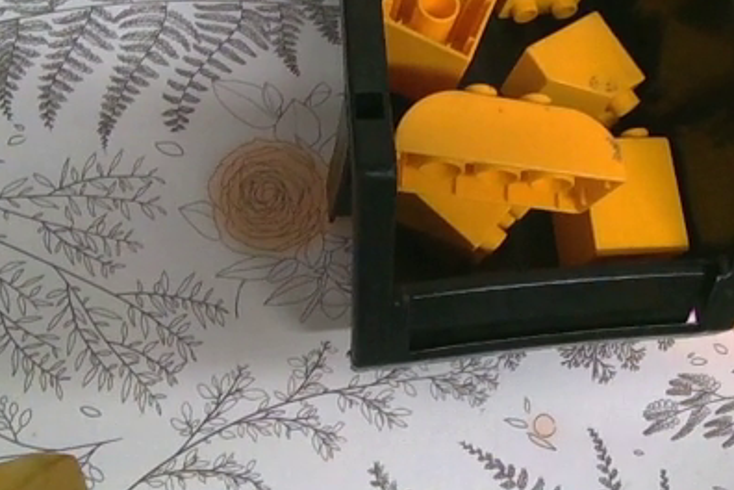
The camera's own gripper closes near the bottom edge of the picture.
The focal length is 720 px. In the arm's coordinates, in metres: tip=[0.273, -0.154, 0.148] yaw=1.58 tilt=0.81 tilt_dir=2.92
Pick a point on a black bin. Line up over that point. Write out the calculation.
Black bin: at (362, 143)
Where the gripper would land: (341, 475)
Offset right in the image: about -0.005 m (as if seen from straight overhead; perspective puts the point's pixel right of the landing spot)
Offset up in the image: about 0.073 m
Image right, in the arm's axes = (cos(yaw), sin(yaw)) = (cos(1.58), sin(1.58)) = (-0.009, 1.000)
Image up, in the arm's axes = (-sin(yaw), cos(yaw)) = (-1.000, -0.009)
Move = offset right * image right + offset up * image up = -0.005 * (-0.009, 1.000) + 0.073 * (-1.000, -0.009) = (-0.073, -0.006) m
Goal = tip + move = (0.273, -0.154) + (-0.073, -0.006) = (0.200, -0.160) m
Distance to move = sqrt((-0.073)^2 + (-0.006)^2) = 0.073 m
Lined up before the move (within 0.02 m)? 0.073 >= 0.02, so no
